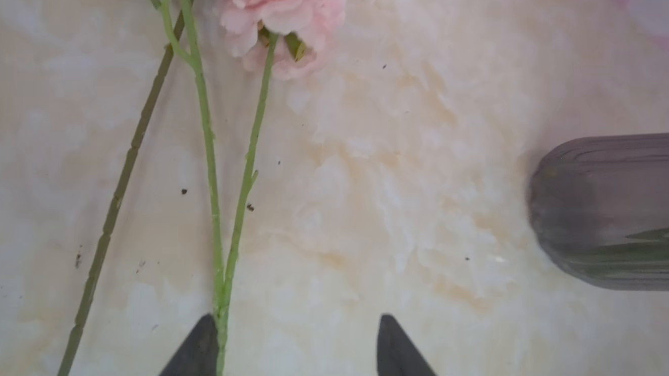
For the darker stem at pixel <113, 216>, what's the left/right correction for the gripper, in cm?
8.5 left
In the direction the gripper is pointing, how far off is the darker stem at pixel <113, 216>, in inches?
2.8
